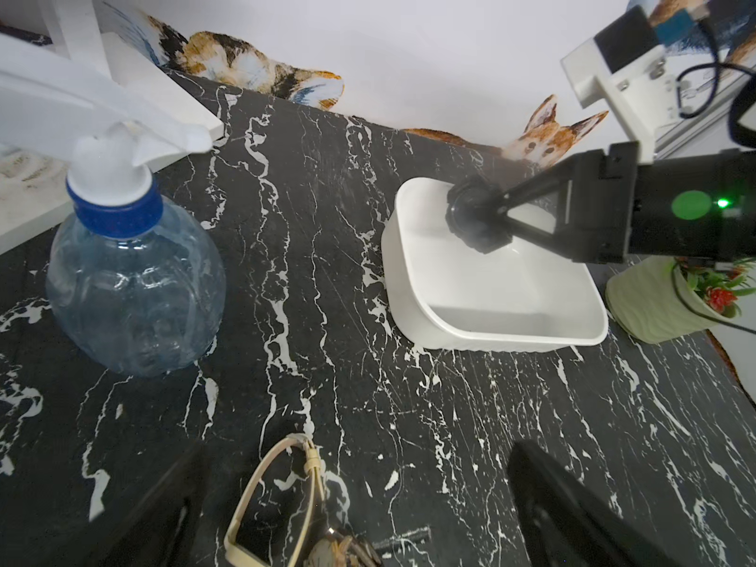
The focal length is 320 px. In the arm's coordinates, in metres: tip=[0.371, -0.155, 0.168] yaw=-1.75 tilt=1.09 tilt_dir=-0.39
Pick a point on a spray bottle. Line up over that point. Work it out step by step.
Spray bottle: at (133, 294)
Spot straight below the gripper: (277, 479)
Error right in the image ≈ -0.091 m
Error up in the image ≈ 0.063 m
Image right, in the arm's axes = (cos(yaw), sin(yaw)) = (cos(-1.75), sin(-1.75)) = (-0.178, -0.984)
Image up, in the arm's axes = (-sin(yaw), cos(yaw)) = (0.984, -0.178)
Move = error right × image right + error up × image up = -0.091 × (-0.178, -0.984) + 0.063 × (0.984, -0.178) = (0.078, 0.078) m
New position = tip + move = (0.371, -0.155) + (0.078, 0.078) = (0.449, -0.077) m
Distance to move = √(0.078² + 0.078²) = 0.110 m
Lined up before moving (within 0.02 m)? 0.110 ≥ 0.02, so no
